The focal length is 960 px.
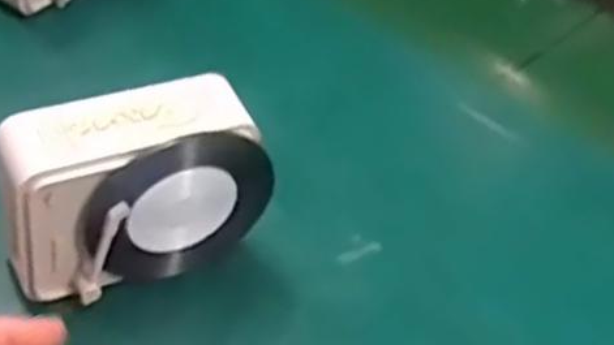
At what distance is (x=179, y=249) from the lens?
50.7cm

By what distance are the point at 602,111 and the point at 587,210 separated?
1.320 feet

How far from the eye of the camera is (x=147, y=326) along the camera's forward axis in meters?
0.496

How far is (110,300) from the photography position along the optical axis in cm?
50.3

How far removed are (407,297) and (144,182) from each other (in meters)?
0.168

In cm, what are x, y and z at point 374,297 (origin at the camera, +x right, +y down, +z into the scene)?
(3.7, 6.9, 53.2)

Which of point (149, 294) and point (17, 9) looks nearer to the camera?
point (149, 294)

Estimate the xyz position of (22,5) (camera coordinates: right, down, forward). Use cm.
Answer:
(-19.8, -11.6, 65.9)

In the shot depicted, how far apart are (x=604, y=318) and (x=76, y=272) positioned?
290 millimetres

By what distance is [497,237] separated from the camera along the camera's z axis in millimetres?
579

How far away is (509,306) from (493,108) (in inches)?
6.39

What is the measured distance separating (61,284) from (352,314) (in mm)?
155

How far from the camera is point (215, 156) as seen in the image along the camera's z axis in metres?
0.471

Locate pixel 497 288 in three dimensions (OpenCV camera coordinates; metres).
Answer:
(0.107, 0.066, 0.554)

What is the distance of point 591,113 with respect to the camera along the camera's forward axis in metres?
0.974

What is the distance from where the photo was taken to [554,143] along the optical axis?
2.095ft

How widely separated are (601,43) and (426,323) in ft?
1.638

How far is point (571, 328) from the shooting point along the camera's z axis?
1.773ft

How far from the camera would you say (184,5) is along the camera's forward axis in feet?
2.544
